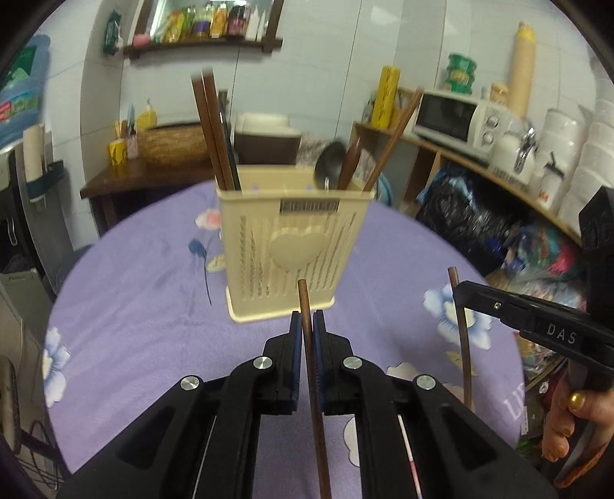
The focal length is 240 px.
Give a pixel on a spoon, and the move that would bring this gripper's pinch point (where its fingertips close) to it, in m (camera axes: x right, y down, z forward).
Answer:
[328, 161], offset (0.022, -0.135, 0.101)

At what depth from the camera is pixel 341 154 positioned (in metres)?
0.226

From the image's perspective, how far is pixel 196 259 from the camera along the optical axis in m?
0.323

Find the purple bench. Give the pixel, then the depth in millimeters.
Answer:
(134, 307), 231 millimeters

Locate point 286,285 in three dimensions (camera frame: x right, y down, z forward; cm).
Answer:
(-2.2, 3.0, 24.7)

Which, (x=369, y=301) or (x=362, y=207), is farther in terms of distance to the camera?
(x=369, y=301)

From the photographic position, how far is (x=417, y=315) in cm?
30.4

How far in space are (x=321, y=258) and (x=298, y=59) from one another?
1187 millimetres

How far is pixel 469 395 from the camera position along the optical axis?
129 mm

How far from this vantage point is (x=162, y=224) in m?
0.379

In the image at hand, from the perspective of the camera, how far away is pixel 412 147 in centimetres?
104.3

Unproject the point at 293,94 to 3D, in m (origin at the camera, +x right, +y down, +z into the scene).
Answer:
(-0.074, -0.835, 0.995)

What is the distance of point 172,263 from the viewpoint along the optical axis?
12.04 inches

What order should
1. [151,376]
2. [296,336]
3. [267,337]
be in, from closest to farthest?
[296,336], [151,376], [267,337]

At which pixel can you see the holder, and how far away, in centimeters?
(292,246), 21.2 centimeters

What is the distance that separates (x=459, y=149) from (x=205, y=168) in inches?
37.16

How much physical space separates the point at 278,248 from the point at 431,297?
271 mm

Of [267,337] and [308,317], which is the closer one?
[308,317]

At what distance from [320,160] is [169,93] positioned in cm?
108.6

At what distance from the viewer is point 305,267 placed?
9.36 inches
